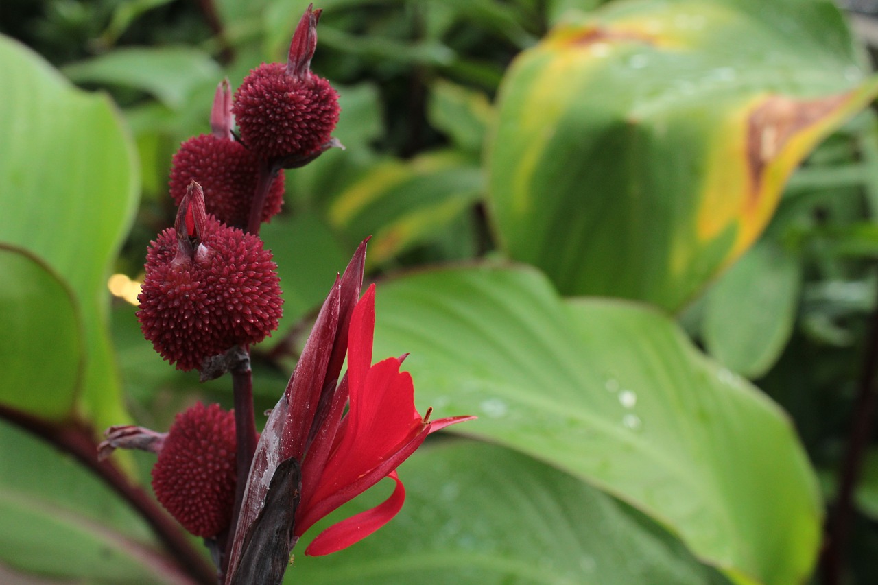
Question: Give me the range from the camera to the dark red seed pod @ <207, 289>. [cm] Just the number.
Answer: 20.2

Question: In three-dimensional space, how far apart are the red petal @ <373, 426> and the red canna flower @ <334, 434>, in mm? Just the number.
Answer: 9

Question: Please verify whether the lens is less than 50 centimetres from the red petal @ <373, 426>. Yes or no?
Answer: Yes

